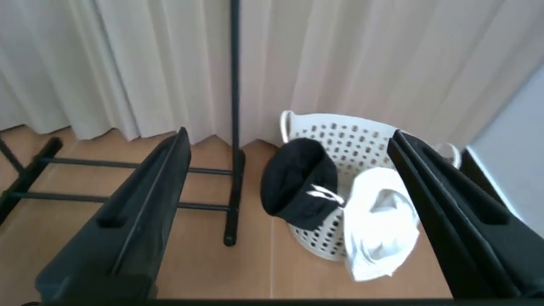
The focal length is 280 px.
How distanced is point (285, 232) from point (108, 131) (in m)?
0.865

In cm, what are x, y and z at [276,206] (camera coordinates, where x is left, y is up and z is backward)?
(-1.5, -13.0, -67.3)

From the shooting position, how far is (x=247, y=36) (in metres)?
0.861

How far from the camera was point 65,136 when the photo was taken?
116.1 cm

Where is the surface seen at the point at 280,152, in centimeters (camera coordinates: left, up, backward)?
(-2.6, 0.0, -68.5)

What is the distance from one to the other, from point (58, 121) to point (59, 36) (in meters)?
0.410

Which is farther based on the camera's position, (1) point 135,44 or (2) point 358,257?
(1) point 135,44

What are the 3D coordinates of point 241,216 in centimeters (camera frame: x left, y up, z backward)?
(10.0, -22.4, -97.5)

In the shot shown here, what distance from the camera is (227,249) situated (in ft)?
2.904

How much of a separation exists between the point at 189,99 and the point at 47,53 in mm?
456

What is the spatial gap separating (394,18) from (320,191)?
58.9cm

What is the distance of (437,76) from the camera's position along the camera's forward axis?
0.956m

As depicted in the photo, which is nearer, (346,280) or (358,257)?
(358,257)

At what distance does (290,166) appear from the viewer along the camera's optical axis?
2.234 feet

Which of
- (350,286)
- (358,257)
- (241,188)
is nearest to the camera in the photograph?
(358,257)

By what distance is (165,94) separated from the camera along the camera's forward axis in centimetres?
105.4

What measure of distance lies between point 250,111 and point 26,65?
785 millimetres

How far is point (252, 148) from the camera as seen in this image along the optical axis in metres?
1.220

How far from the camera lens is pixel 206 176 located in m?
1.085

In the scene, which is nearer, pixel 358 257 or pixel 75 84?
pixel 358 257

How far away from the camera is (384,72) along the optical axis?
954 mm

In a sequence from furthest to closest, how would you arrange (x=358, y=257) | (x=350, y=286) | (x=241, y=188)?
(x=241, y=188), (x=350, y=286), (x=358, y=257)

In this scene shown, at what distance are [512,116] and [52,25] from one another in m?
1.581
